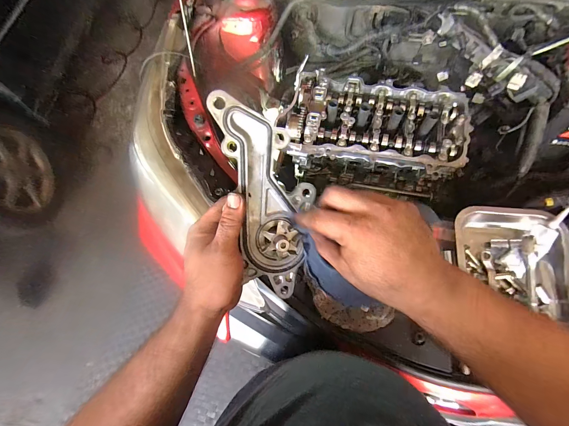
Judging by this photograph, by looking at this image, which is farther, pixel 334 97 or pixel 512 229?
pixel 334 97

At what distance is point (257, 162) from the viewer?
0.29 meters

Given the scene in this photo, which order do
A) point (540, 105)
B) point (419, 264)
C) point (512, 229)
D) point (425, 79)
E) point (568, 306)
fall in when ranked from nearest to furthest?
point (419, 264), point (568, 306), point (512, 229), point (540, 105), point (425, 79)

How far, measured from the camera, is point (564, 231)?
50.3cm

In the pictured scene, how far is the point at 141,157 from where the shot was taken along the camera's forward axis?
24.32 inches

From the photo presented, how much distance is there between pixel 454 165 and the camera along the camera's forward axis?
0.67 meters

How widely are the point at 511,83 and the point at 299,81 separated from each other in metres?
0.53

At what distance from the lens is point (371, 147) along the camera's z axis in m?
0.70

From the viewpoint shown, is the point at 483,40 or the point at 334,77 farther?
the point at 334,77

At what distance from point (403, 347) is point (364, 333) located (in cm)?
6.8

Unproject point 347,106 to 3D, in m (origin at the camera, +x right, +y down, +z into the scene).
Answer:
(0.169, -0.286, 0.742)

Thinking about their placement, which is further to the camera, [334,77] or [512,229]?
[334,77]

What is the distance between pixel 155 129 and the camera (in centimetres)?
64.2

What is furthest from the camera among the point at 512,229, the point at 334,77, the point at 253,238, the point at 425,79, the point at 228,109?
the point at 334,77

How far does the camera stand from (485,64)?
69.9cm

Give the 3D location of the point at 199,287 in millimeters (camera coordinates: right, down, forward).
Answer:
(-79, 68, 255)

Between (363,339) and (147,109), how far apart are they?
0.68m

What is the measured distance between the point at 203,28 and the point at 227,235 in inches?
30.24

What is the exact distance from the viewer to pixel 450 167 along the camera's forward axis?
70.6 centimetres

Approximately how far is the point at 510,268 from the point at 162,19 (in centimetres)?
96.8

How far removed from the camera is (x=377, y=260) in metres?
0.21

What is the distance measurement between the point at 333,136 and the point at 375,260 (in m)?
0.56

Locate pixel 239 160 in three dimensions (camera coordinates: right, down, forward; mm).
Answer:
(-46, -53, 277)
